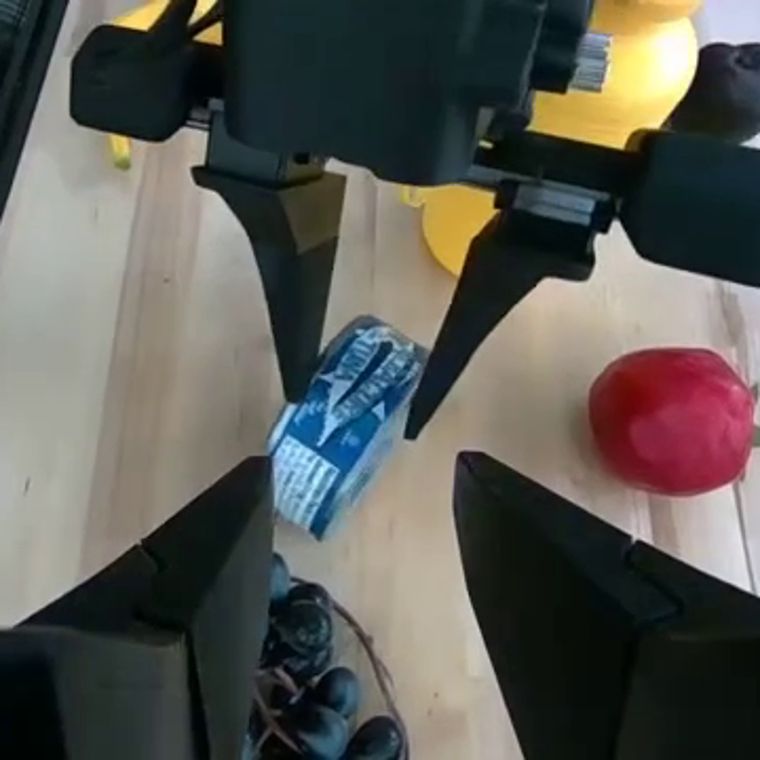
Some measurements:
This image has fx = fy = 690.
To drag a selection box from the center of the grapes seen at <315, 680> to the center of the red fruit seen at <672, 419> in top-origin pixel coordinates, would the y displacement be positive or negative?
Negative
Which sits closer to the frame's right border: the can seen at <349, 429> or the red fruit seen at <672, 419>?
The red fruit
The red fruit seen at <672, 419> is not as close as the can seen at <349, 429> to which side edge of the photo, left or right?
Left
